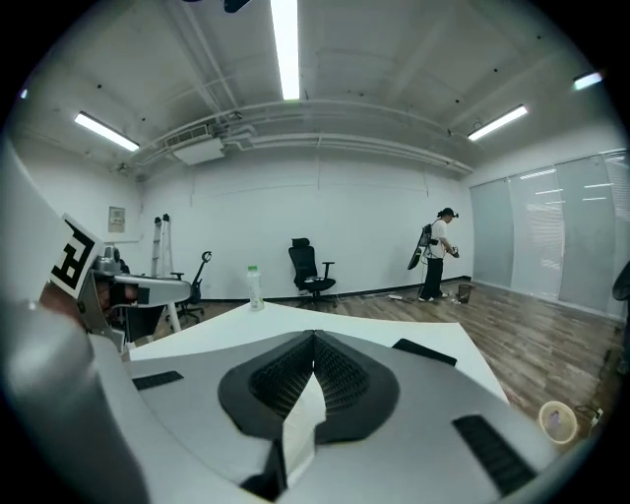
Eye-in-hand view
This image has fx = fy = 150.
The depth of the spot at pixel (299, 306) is 96.9 in.
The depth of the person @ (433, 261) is 86.9 in.
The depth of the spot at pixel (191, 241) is 98.0 in.
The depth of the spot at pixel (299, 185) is 104.0 in.
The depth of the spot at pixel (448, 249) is 79.9 in.
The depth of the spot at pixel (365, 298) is 108.4 in.
